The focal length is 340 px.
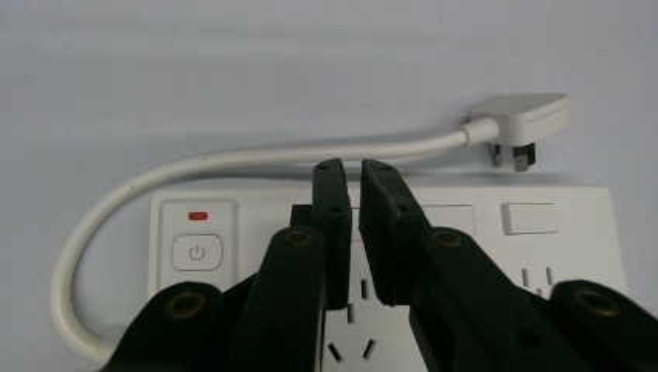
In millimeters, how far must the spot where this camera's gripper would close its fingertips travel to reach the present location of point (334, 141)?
64

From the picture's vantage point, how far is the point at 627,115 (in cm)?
20.7

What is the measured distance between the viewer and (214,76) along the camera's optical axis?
16.5cm

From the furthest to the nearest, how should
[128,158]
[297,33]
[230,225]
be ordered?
[297,33] → [128,158] → [230,225]

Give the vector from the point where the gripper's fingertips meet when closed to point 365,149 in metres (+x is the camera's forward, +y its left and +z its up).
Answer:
(0.039, -0.006, 0.018)

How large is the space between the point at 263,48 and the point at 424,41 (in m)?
0.090

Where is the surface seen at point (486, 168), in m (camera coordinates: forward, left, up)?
(0.183, -0.086, 0.010)

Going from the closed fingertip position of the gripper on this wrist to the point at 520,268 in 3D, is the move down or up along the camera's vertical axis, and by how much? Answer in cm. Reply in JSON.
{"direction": "down", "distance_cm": 3.5}

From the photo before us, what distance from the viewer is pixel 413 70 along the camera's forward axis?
0.185m

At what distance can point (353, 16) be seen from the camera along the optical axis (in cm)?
18.4

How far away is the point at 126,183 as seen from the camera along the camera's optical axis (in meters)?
0.144

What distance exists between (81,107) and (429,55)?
0.580ft

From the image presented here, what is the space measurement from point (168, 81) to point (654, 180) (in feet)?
0.918

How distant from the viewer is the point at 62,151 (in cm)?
14.7

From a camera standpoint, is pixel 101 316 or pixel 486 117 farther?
pixel 486 117

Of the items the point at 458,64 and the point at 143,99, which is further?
the point at 458,64

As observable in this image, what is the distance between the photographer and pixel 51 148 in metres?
0.147

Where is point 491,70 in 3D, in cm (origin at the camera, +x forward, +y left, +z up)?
(19.4, -9.4, 6.7)

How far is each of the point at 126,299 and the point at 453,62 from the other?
0.203m

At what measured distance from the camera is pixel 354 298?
135mm

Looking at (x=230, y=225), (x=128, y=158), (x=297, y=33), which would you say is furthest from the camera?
(x=297, y=33)

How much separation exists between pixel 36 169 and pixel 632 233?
0.307 meters

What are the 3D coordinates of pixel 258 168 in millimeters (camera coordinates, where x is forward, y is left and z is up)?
(161, 34, 9)

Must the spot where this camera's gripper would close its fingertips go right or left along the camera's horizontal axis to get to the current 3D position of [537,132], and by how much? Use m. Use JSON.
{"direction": "right", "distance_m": 0.087}

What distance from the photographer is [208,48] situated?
0.167m

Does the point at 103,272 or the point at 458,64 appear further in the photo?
the point at 458,64

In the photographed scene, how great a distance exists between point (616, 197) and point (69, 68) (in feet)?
0.972
